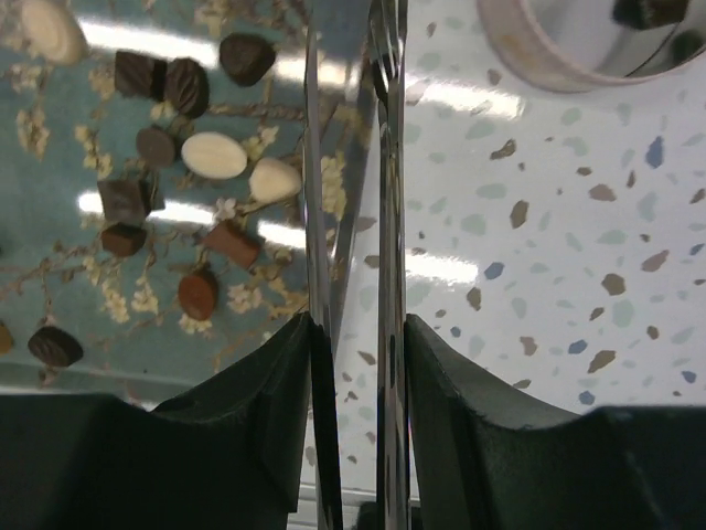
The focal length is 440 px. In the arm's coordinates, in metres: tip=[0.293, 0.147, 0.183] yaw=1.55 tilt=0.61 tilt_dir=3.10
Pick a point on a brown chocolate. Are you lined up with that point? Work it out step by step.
Brown chocolate: pixel (224, 240)
Going straight down, the gripper lands at: (357, 234)
Offset right in the picture ≈ -0.089 m
Offset up in the picture ≈ 0.001 m
Picture right, in the arm's axes = (cos(yaw), sin(yaw)) = (cos(1.55), sin(1.55)) = (0.021, 1.000)
Picture up, in the arm's axes = (-sin(yaw), cos(yaw)) = (-1.000, 0.021)
Move = offset right × picture right + offset up × picture up = -0.089 × (0.021, 1.000) + 0.001 × (-1.000, 0.021) = (-0.003, -0.089) m
Target = tip + move = (0.293, 0.147) + (-0.003, -0.089) = (0.290, 0.058) m
Length of the move = √((-0.003)² + (-0.089)²) = 0.089 m
Lined up (within 0.02 m)? 0.089 ≥ 0.02, so no
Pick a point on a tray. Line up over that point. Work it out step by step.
Tray: pixel (72, 138)
Going straight down, the gripper lands at: (357, 234)
Offset right in the picture ≈ -0.189 m
Offset up in the picture ≈ 0.068 m
Picture right, in the arm's axes = (cos(yaw), sin(yaw)) = (cos(1.55), sin(1.55)) = (0.021, 1.000)
Picture up, in the arm's axes = (-sin(yaw), cos(yaw)) = (-1.000, 0.021)
Move = offset right × picture right + offset up × picture up = -0.189 × (0.021, 1.000) + 0.068 × (-1.000, 0.021) = (-0.072, -0.188) m
Target = tip + move = (0.293, 0.147) + (-0.072, -0.188) = (0.221, -0.041) m
Length of the move = √((-0.072)² + (-0.188)²) = 0.201 m
Lined up before the move (within 0.02 m)? 0.201 ≥ 0.02, so no
